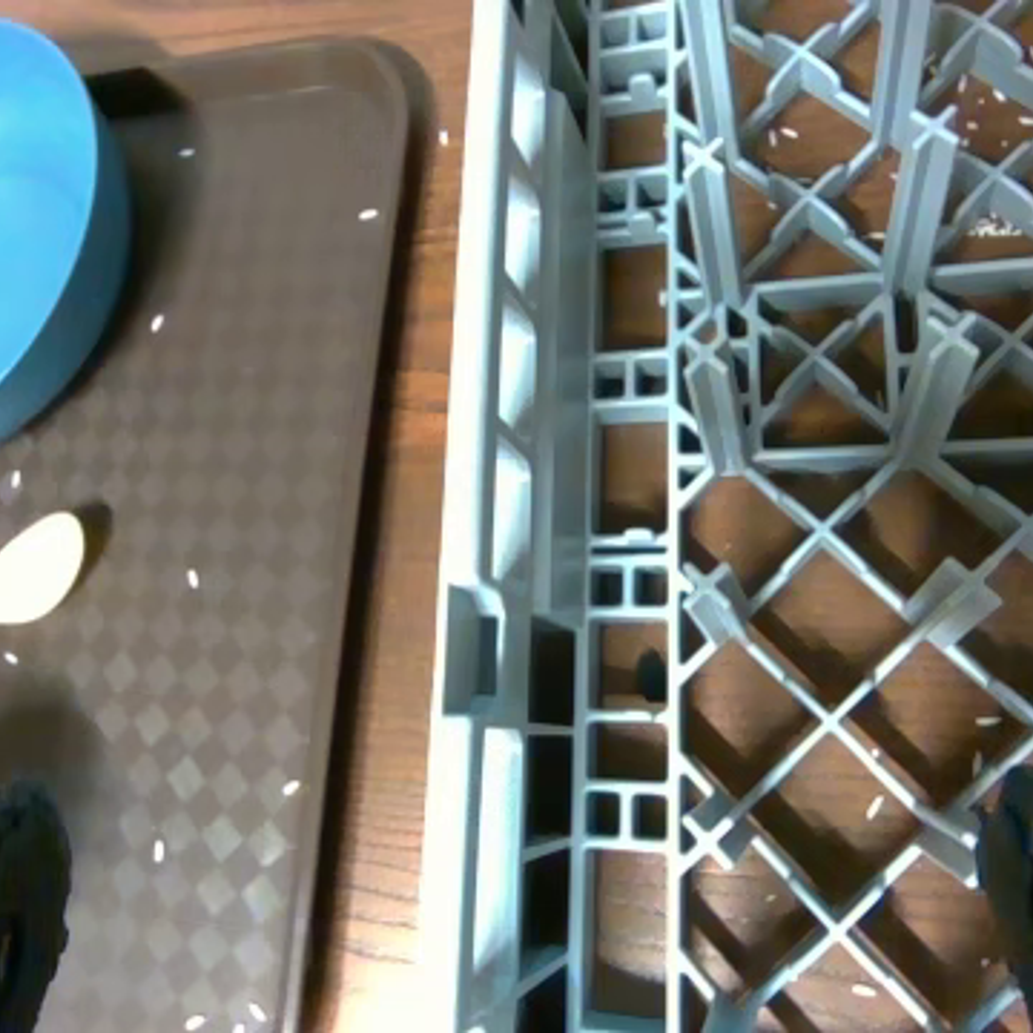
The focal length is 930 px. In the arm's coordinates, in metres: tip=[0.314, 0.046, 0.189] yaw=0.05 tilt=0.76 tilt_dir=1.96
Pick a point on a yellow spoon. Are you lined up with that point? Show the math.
Yellow spoon: at (35, 569)
Going straight down, the gripper lands at: (704, 805)
Offset right in the picture ≈ -0.253 m
Offset up in the picture ≈ 0.084 m
Picture right, in the arm's axes = (cos(yaw), sin(yaw)) = (cos(0.05), sin(0.05)) = (0.999, 0.050)
Picture up, in the arm's axes = (-sin(yaw), cos(yaw)) = (-0.050, 0.999)
Move = offset right × picture right + offset up × picture up = -0.253 × (0.999, 0.050) + 0.084 × (-0.050, 0.999) = (-0.257, 0.071) m
New position = tip + move = (0.314, 0.046) + (-0.257, 0.071) = (0.057, 0.117) m
Distance to move = √((-0.257)² + 0.071²) = 0.267 m
Lined up (within 0.02 m)? 0.267 ≥ 0.02, so no
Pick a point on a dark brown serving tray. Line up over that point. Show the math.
Dark brown serving tray: at (156, 698)
Going straight down, the gripper lands at: (704, 805)
Offset right in the picture ≈ -0.197 m
Offset up in the picture ≈ 0.034 m
Picture right, in the arm's axes = (cos(yaw), sin(yaw)) = (cos(0.05), sin(0.05)) = (0.999, 0.050)
Picture up, in the arm's axes = (-sin(yaw), cos(yaw)) = (-0.050, 0.999)
Move = offset right × picture right + offset up × picture up = -0.197 × (0.999, 0.050) + 0.034 × (-0.050, 0.999) = (-0.199, 0.024) m
New position = tip + move = (0.314, 0.046) + (-0.199, 0.024) = (0.115, 0.070) m
Distance to move = √((-0.199)² + 0.024²) = 0.200 m
Lined up before the move (within 0.02 m)? 0.200 ≥ 0.02, so no
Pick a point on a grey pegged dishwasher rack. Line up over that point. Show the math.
Grey pegged dishwasher rack: at (583, 61)
Going straight down, the gripper lands at: (704, 805)
Offset right in the picture ≈ -0.029 m
Offset up in the picture ≈ 0.257 m
Picture right, in the arm's axes = (cos(yaw), sin(yaw)) = (cos(0.05), sin(0.05)) = (0.999, 0.050)
Picture up, in the arm's axes = (-sin(yaw), cos(yaw)) = (-0.050, 0.999)
Move = offset right × picture right + offset up × picture up = -0.029 × (0.999, 0.050) + 0.257 × (-0.050, 0.999) = (-0.042, 0.255) m
New position = tip + move = (0.314, 0.046) + (-0.042, 0.255) = (0.272, 0.301) m
Distance to move = √((-0.042)² + 0.255²) = 0.258 m
Lined up before the move (within 0.02 m)? 0.258 ≥ 0.02, so no
